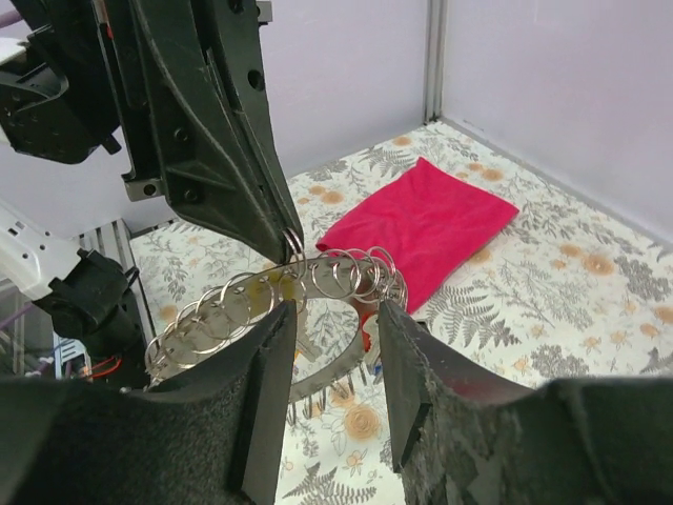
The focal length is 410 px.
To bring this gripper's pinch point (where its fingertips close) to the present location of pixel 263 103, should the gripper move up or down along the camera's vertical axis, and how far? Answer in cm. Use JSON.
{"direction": "up", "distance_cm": 8.7}

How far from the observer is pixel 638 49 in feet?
1.845

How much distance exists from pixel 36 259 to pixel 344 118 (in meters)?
0.647

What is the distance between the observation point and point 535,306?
55.0 centimetres

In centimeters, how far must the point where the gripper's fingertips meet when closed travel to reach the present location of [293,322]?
2.0

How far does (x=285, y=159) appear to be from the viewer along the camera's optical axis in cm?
88.6

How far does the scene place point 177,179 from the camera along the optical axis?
0.650ft

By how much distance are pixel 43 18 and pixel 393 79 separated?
77.1 cm

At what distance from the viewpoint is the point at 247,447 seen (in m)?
0.075

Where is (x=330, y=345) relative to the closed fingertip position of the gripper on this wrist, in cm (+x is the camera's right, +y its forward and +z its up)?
(-1.2, 38.8, -9.7)

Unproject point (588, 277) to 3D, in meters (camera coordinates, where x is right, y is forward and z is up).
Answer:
(0.351, 0.577, -0.028)

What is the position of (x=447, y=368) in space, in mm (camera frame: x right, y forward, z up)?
(22, 85, -23)

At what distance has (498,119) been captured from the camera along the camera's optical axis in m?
0.834

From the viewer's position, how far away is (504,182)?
2.477 ft

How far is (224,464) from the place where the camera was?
6.3 centimetres

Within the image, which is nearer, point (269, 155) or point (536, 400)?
point (536, 400)

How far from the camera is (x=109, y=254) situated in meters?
0.708

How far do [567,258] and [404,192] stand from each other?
11.10 inches

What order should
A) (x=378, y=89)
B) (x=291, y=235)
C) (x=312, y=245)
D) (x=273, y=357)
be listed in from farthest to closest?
(x=378, y=89)
(x=312, y=245)
(x=291, y=235)
(x=273, y=357)

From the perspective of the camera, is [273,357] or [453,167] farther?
[453,167]

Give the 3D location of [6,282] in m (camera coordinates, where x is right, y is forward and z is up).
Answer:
(-0.560, 0.683, -0.042)

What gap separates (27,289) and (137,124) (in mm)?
351

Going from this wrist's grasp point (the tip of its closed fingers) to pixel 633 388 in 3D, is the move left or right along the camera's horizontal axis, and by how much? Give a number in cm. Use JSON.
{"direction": "right", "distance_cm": 2.5}

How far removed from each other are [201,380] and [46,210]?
2.647ft

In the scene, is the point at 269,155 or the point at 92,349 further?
the point at 92,349

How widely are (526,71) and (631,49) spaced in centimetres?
18.1

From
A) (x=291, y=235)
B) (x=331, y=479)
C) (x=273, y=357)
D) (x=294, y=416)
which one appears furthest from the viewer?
(x=294, y=416)
